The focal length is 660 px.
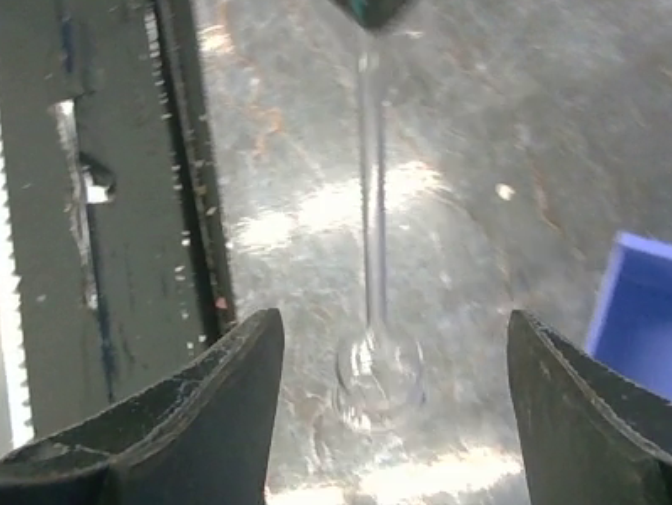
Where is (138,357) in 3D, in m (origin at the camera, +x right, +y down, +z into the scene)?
(-0.105, 0.057, 0.368)

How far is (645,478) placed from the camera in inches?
2.57

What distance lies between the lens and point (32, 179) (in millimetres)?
411

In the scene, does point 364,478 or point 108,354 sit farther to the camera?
point 108,354

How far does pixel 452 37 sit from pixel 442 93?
1.19 inches

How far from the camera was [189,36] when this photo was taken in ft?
1.297

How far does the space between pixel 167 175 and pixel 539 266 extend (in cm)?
21.1

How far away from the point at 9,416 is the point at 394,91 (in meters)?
0.283

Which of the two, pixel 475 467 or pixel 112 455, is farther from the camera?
pixel 475 467

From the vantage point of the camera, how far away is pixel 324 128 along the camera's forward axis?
1.152ft

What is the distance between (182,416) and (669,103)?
0.916ft

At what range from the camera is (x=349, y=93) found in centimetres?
34.9

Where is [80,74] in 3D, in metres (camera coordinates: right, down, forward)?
(-0.154, -0.108, 0.412)

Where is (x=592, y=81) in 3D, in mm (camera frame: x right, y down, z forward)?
(123, -82, 304)

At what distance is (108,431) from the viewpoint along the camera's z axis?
8.8cm

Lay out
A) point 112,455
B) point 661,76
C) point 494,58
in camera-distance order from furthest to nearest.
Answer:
point 494,58, point 661,76, point 112,455

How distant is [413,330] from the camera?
31.7 cm

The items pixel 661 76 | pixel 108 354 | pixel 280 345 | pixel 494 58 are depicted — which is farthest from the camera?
pixel 108 354

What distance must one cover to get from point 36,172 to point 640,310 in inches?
13.66

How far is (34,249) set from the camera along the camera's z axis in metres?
0.402

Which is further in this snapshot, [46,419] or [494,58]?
[46,419]

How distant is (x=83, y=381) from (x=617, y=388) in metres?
0.338

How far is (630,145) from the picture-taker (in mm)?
293
